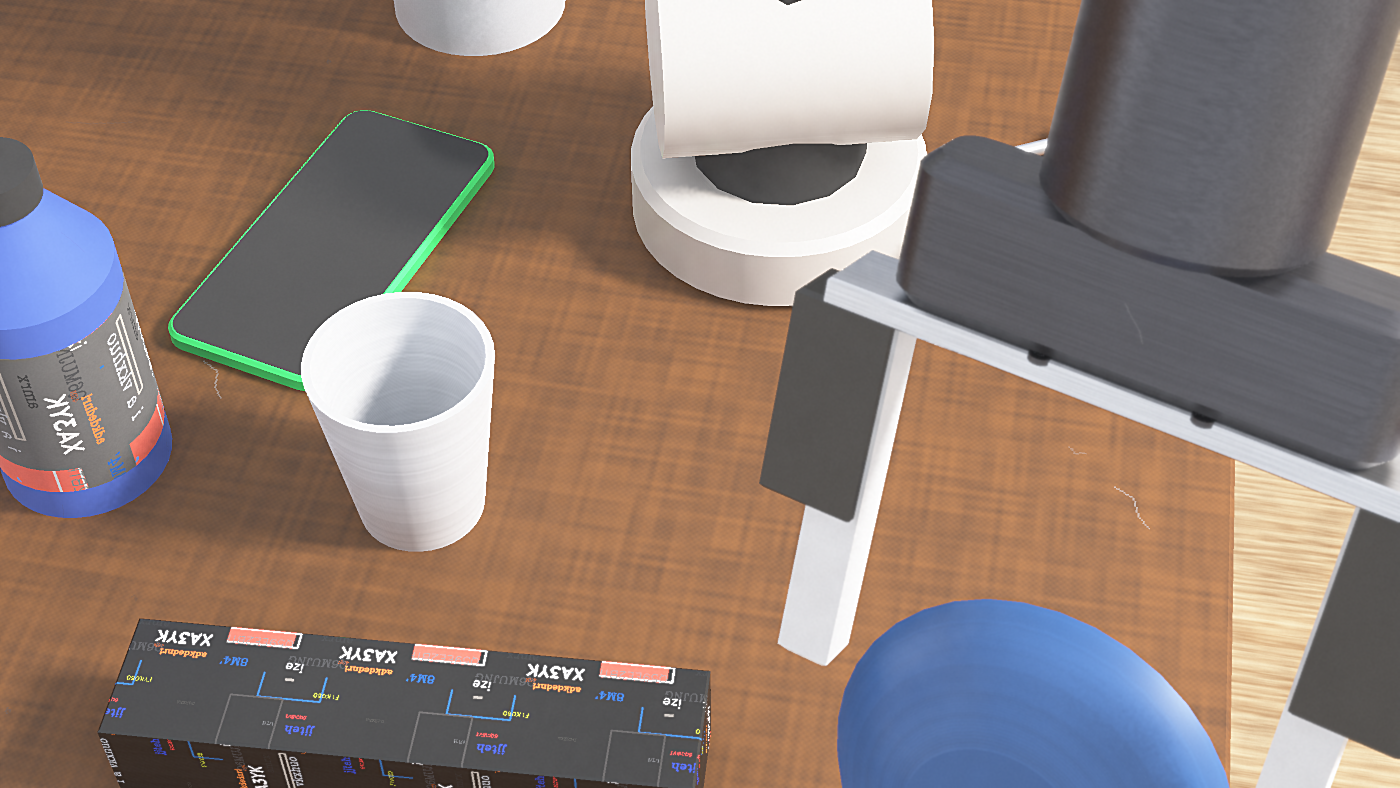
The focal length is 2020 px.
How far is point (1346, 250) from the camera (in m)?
2.021
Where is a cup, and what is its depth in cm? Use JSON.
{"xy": [403, 384], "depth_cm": 73.2}
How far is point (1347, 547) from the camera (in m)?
0.381
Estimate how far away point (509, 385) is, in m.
0.783
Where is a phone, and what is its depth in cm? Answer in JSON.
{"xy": [331, 242], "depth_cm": 82.6}
